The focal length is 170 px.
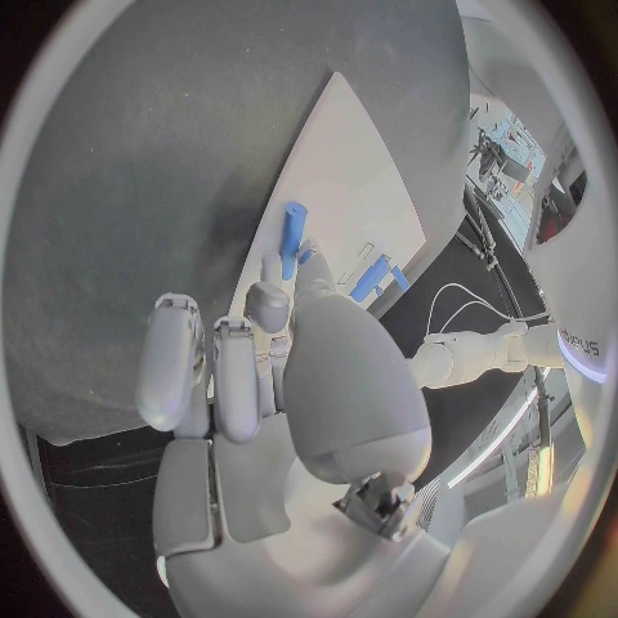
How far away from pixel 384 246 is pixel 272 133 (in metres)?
0.21

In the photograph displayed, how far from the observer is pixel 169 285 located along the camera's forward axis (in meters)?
0.10

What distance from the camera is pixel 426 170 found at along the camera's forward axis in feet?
0.53

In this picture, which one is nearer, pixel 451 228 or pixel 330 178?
pixel 330 178

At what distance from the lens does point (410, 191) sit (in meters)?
0.17

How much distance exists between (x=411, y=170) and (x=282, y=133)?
156 millimetres

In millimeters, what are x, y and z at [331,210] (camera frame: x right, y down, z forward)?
(23, -64, 132)

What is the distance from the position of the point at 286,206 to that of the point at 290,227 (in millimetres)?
11

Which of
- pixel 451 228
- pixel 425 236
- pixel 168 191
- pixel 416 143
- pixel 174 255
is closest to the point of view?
pixel 168 191

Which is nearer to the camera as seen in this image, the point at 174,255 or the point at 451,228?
the point at 174,255

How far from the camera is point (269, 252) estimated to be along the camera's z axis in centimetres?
12.5

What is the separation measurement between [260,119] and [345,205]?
9.2 centimetres

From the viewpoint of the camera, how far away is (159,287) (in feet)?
0.31

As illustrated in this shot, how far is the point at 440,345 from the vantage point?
1.149ft

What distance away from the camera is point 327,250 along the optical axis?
169 mm

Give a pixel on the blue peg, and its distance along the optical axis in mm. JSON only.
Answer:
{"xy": [292, 231], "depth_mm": 111}

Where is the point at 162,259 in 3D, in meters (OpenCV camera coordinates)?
(-0.086, -0.024, 0.085)

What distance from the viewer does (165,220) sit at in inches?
2.82
